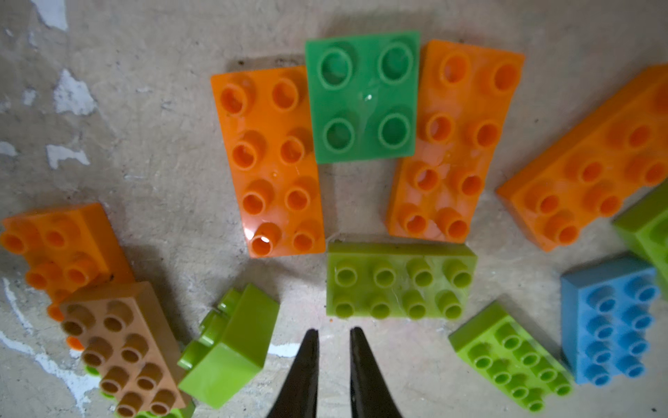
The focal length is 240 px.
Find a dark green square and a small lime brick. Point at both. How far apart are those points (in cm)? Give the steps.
Dark green square: pixel (362, 96), depth ≈ 6.8 cm
Small lime brick: pixel (231, 347), depth ≈ 8.5 cm
Gap across the image ≈ 9.0 cm
Depth gap = 8.5 − 6.8 = 1.7 cm
Straight-line distance = √(gap across the image² + depth gap²) = √(9.0² + 1.7²) = 9.2 cm
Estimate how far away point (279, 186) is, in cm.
8.8
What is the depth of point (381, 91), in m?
0.068
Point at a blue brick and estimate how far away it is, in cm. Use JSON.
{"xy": [611, 321], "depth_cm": 11.0}
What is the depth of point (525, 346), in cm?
11.6
